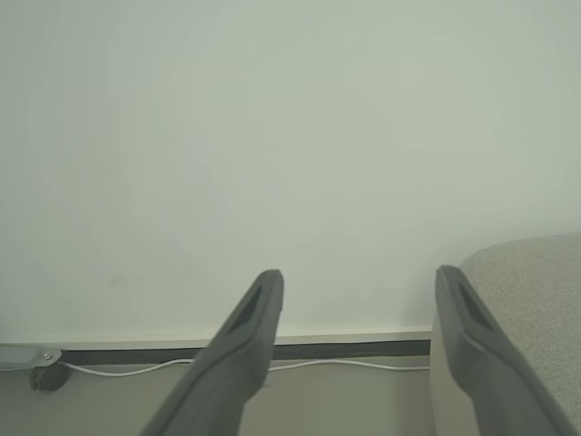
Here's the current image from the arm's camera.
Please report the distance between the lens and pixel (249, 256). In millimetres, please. about 676mm
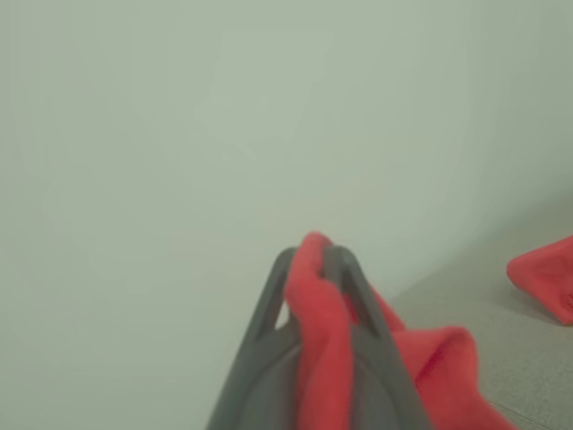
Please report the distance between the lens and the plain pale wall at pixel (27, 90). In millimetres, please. about 505mm
